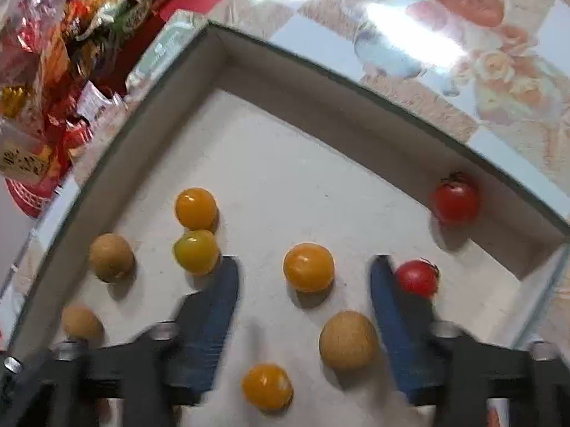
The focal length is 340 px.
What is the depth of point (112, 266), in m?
0.159
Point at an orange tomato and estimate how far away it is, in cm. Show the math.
Location: (309, 267)
Edge pixels: (282, 268), (334, 268)
Size in pixels = 334 − 282 = 52 px
True size ≈ 2.2 cm
Distance from the camera = focal length × true size ÷ size in pixels = 340 × 2.2 ÷ 52 = 14.4 cm
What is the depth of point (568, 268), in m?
0.124
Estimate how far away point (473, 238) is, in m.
0.140
